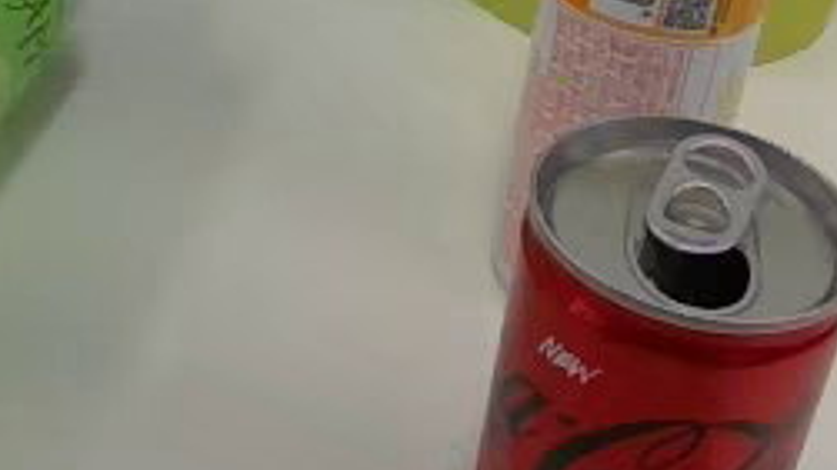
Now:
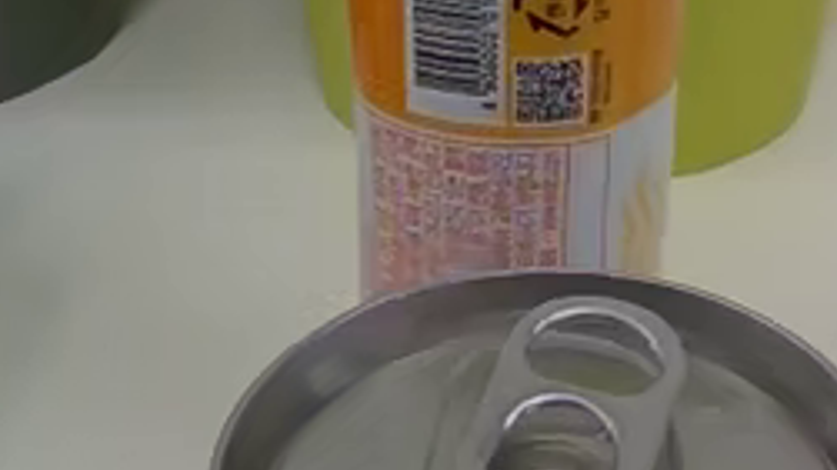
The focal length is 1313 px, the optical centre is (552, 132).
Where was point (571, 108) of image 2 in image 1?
[700, 23]
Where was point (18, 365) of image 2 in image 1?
[225, 141]
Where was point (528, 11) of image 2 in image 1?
out of view
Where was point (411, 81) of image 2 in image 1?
out of view
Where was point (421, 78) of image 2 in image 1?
out of view
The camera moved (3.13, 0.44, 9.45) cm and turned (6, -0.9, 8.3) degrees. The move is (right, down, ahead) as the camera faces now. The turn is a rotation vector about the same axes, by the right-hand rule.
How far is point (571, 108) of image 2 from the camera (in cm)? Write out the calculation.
Same point in image 1: (700, 23)
Lens distortion: small
With the camera's turn undone = (700, 23) rotated by (-6, 0.9, -8.3) degrees = (713, 139)
Parallax in x = 713 - 571 = 142 px
Pixels from centre = 713 - 552 = 161 px
Depth = (focal length * move right - pixels from centre * move ahead) / parallax = (1313 * 3.13 - 161 * 9.45) / 142 = (4109.69 - 1521.45) / 142 = 2588.24 / 142 = 18.2 cm
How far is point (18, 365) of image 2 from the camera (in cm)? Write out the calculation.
Same point in image 1: (225, 141)
Lens distortion: small
With the camera's turn undone = (225, 141) rotated by (-6, 0.9, -8.3) degrees = (259, 324)
Parallax in x = 259 - 18 = 241 px
Pixels from centre = 259 - 552 = -293 px
Depth = (focal length * move right - pixels from centre * move ahead) / parallax = (1313 * 3.13 - (-293) * 9.45) / 241 = (4109.69 - (-2768.85)) / 241 = 6878.54 / 241 = 28.5 cm
